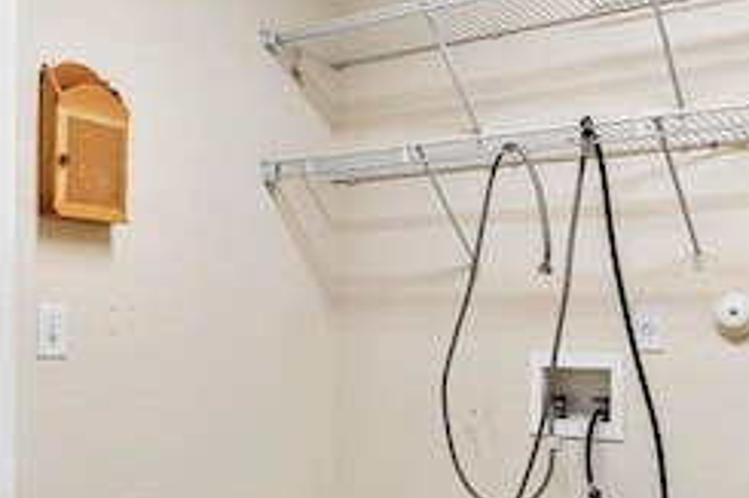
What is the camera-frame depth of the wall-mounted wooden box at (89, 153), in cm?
195.6
